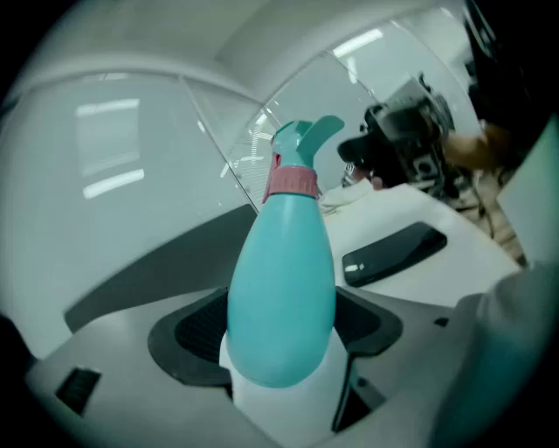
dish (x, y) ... Dish not found
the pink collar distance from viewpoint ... 0.07 meters
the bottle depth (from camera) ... 0.05 meters
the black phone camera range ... 0.15 meters
